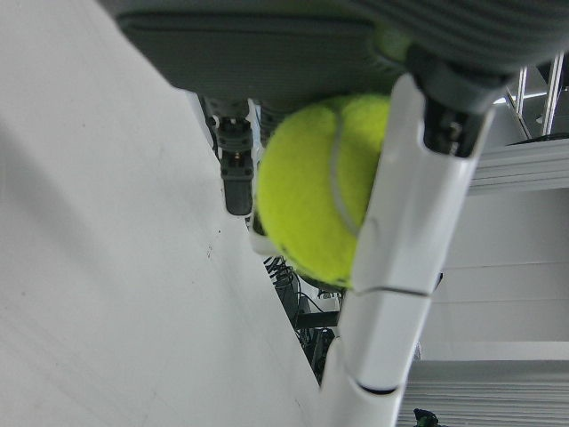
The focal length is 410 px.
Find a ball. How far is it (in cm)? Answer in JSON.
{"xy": [315, 195], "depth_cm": 10.3}
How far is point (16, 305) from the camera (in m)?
0.311
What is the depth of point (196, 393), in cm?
54.2
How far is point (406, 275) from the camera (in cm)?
8.7
